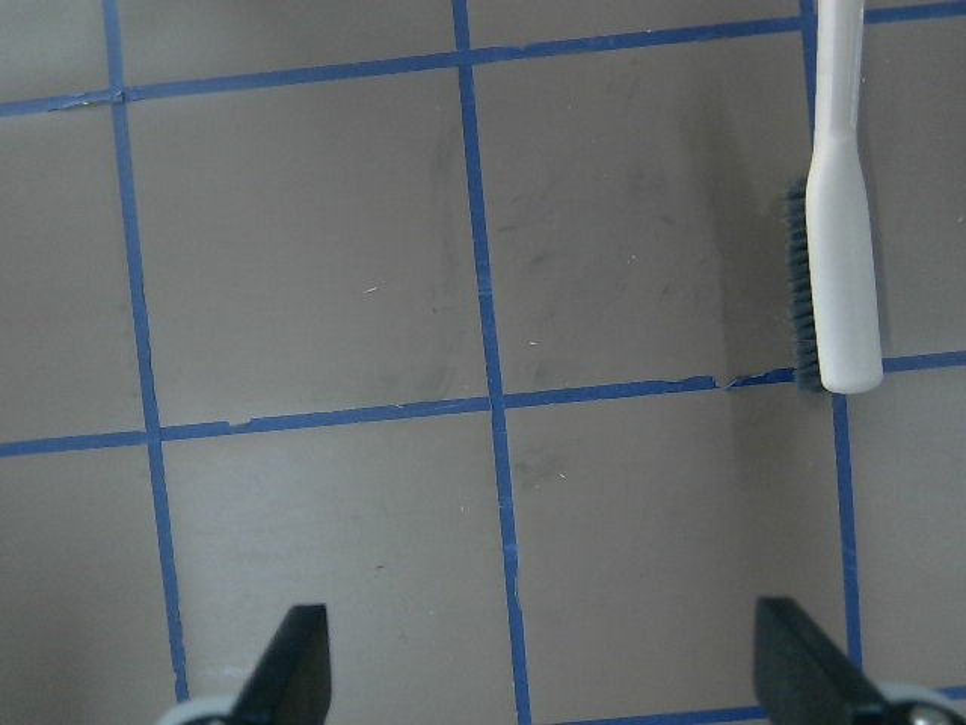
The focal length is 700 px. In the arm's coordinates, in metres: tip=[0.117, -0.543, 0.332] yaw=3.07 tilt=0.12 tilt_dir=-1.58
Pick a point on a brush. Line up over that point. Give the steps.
Brush: pixel (830, 233)
Spot straight below the gripper: (512, 456)
Error right in the image ~ 0.196 m
Error up in the image ~ 0.137 m
Image right, in the arm's axes = (cos(yaw), sin(yaw)) = (cos(3.07), sin(3.07)) = (-0.997, 0.072)
Image up, in the arm's axes = (-sin(yaw), cos(yaw)) = (-0.072, -0.997)
Move = error right * image right + error up * image up = 0.196 * (-0.997, 0.072) + 0.137 * (-0.072, -0.997) = (-0.205, -0.122) m
Target = tip + move = (0.117, -0.543) + (-0.205, -0.122) = (-0.088, -0.665) m
Length of the move = sqrt((-0.205)**2 + (-0.122)**2) = 0.239 m
Lined up before the move (within 0.02 m)? 0.239 >= 0.02, so no
